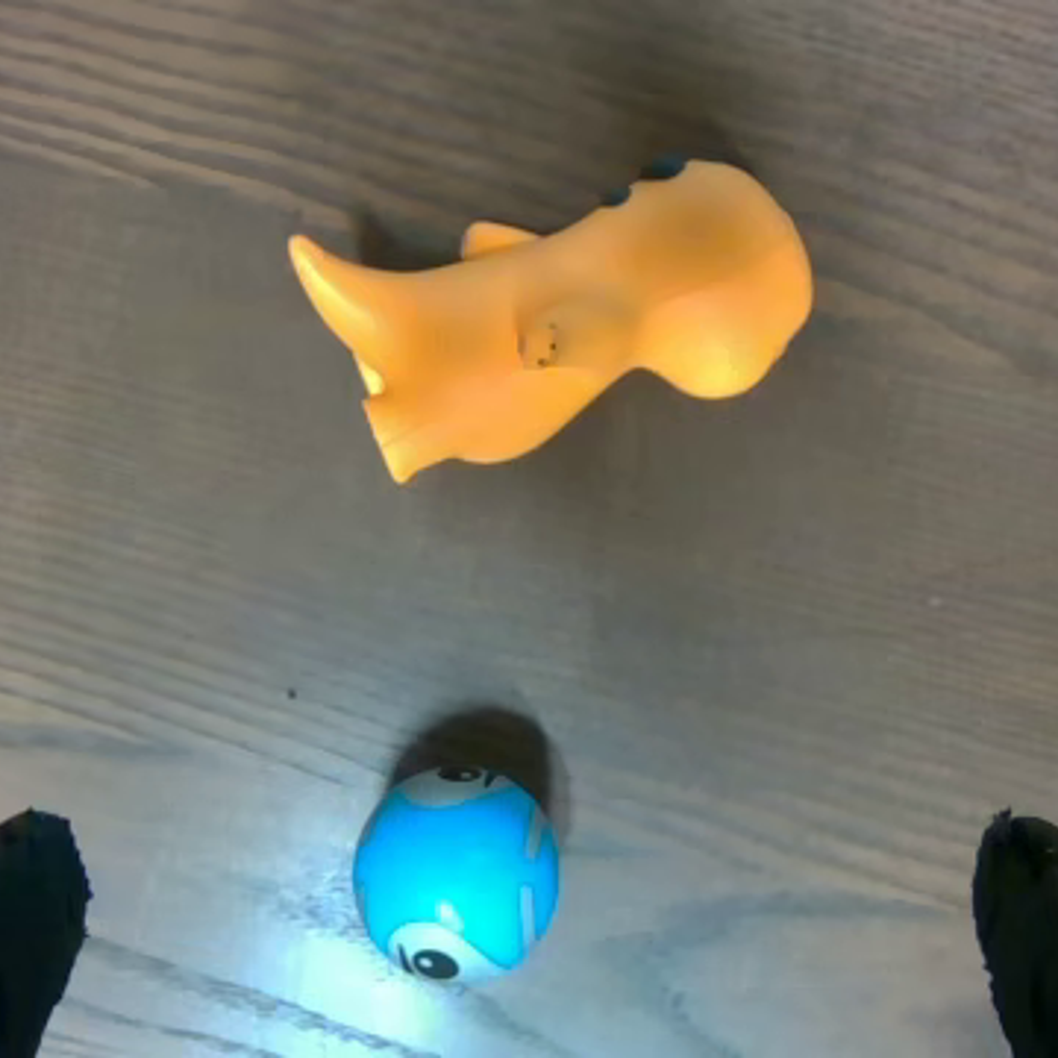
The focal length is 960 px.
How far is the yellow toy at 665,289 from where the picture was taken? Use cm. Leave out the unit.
26.3

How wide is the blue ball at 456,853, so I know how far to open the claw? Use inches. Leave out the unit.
2.2

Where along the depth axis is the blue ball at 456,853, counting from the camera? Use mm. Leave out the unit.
253

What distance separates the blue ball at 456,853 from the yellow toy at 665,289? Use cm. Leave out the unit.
16.3

